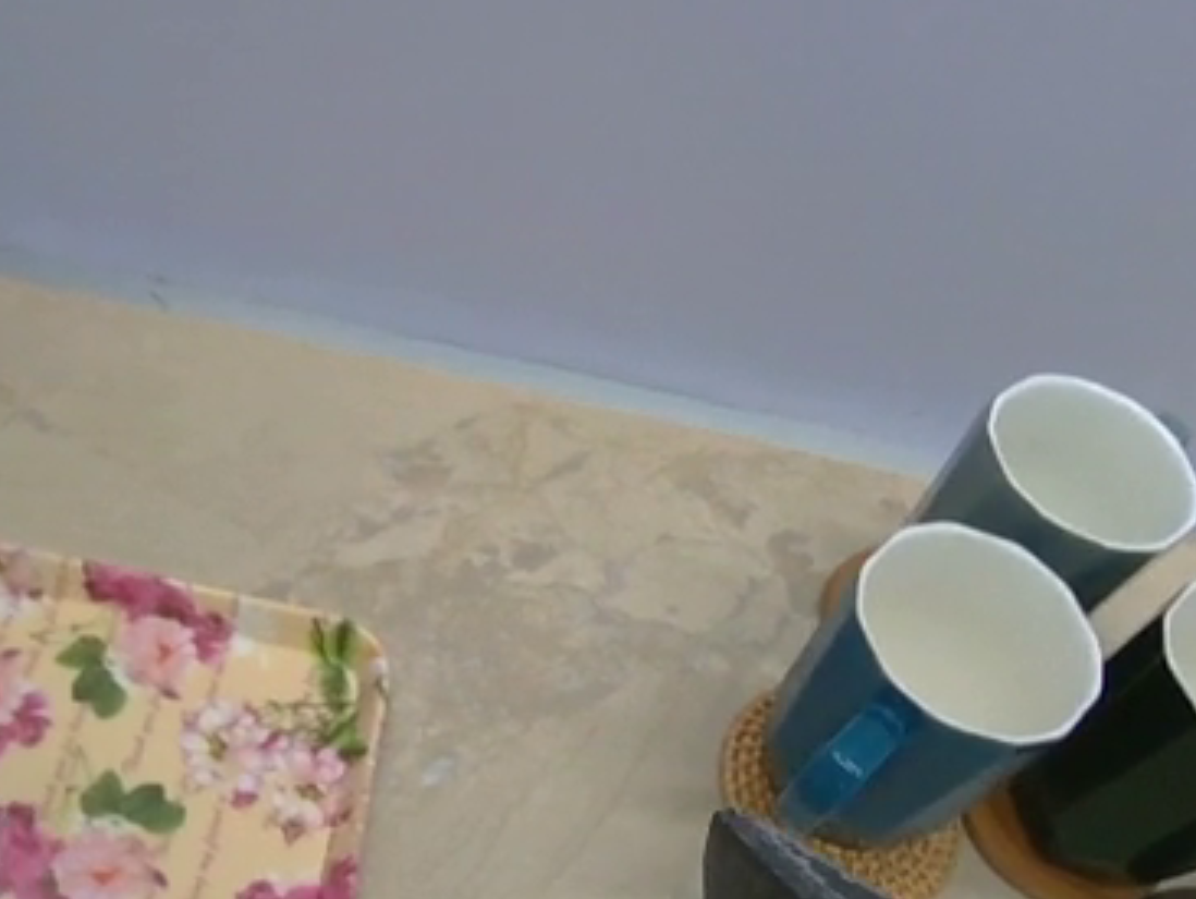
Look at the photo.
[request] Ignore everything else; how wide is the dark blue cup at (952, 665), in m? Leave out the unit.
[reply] 0.073
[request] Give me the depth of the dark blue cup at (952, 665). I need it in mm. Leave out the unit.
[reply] 409
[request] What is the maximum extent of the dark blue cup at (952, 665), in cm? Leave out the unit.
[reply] 11.9
